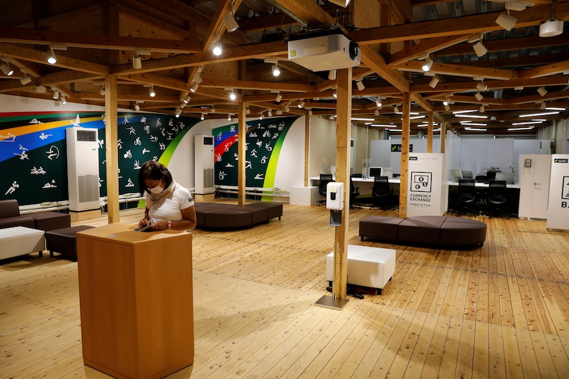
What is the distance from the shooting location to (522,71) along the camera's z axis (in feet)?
22.8

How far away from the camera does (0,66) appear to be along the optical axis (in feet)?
20.2

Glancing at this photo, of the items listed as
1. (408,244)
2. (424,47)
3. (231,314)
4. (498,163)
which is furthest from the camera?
(498,163)

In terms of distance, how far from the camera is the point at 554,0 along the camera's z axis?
141 inches

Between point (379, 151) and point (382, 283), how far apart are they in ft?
44.8

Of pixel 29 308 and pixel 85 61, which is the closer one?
pixel 29 308

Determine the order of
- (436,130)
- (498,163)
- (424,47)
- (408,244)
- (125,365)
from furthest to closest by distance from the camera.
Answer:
(436,130) > (498,163) > (408,244) > (424,47) > (125,365)

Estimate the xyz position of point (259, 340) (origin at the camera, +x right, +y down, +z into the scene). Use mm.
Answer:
(-234, 1432, 3674)

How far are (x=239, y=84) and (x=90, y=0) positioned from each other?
2.93 metres

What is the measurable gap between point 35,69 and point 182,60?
3.30 meters

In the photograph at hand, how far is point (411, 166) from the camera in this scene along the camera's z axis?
9.41m

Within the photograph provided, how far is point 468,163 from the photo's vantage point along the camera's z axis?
15.2 metres

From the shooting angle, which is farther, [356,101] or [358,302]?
[356,101]

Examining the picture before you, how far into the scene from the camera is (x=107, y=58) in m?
6.60

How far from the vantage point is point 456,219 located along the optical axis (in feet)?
26.3

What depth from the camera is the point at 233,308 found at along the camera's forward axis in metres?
4.44

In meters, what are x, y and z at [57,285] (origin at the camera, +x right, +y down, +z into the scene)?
(-3.04, 1.28, 5.20)

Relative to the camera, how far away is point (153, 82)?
7.19m

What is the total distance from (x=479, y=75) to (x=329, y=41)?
4093 mm

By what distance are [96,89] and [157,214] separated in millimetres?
7898

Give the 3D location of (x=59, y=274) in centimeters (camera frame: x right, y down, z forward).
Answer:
(-328, 124, 566)

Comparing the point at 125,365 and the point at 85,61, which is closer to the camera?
the point at 125,365

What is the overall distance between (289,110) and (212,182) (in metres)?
4.31
